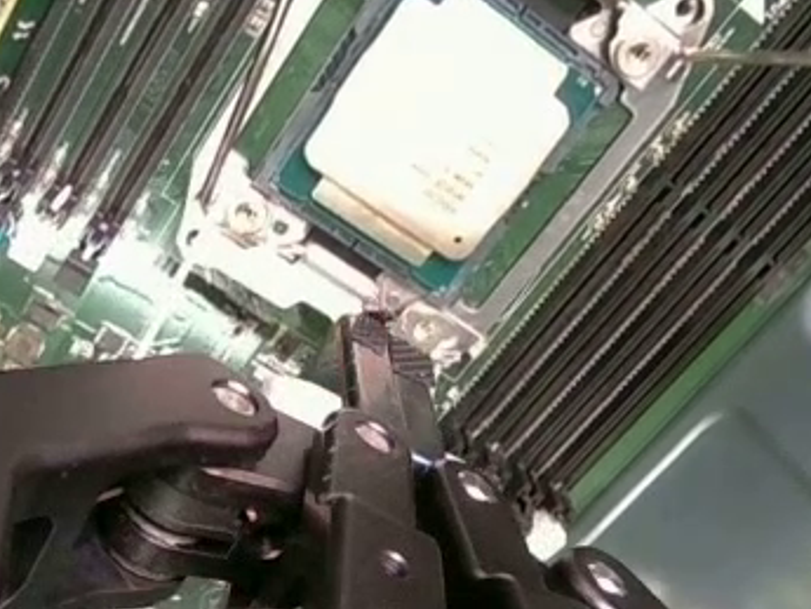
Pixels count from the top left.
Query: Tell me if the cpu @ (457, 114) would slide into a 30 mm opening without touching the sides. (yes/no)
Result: No.
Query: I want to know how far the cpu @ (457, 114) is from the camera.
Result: Roughly 184 mm from the viewpoint.
